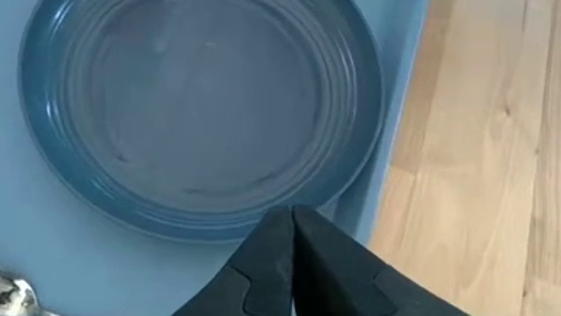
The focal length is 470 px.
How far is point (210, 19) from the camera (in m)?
0.36
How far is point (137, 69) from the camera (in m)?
0.34
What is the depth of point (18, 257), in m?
0.28
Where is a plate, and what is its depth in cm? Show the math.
Location: (201, 82)
Edges: (39, 146), (360, 13)
Size in the image = sqrt((360 - 39)^2 + (146 - 13)^2) = 347 px
Real size ≈ 24.6 cm
Distance = focal length * real size / size in the image = 470 * 24.6 / 347 = 33.3 cm
